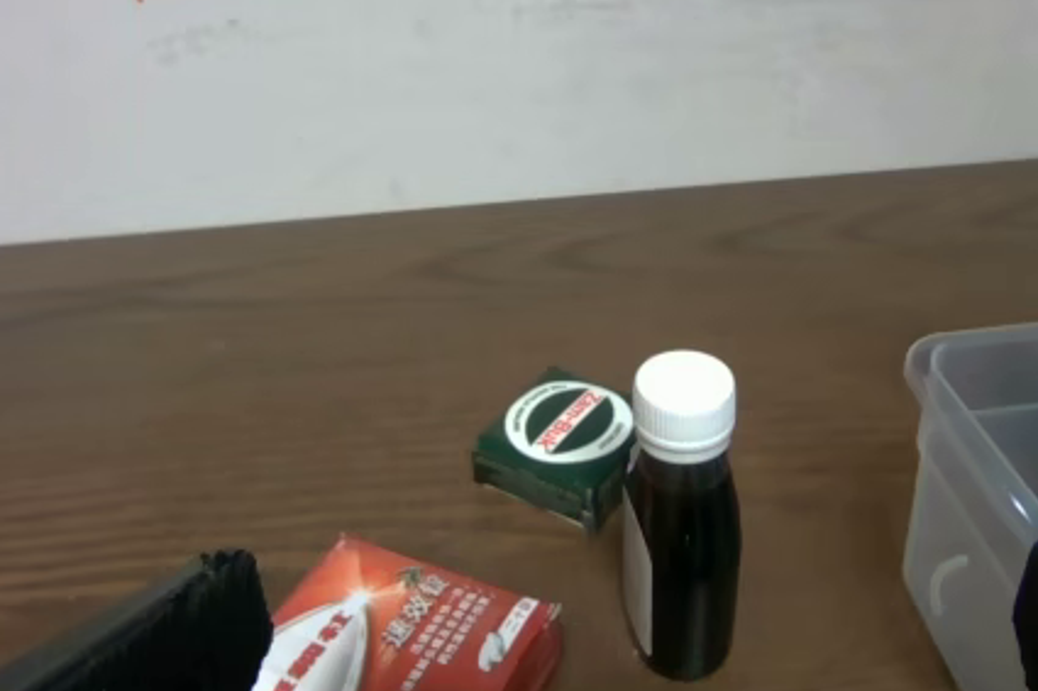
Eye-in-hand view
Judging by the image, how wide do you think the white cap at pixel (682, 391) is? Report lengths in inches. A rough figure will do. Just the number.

1

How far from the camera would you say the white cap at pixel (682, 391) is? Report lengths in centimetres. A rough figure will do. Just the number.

23

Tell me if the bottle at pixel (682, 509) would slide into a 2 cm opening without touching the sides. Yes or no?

no

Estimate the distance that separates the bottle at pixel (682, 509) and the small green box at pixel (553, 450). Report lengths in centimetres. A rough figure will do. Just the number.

11

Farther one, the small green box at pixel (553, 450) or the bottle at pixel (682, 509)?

small green box

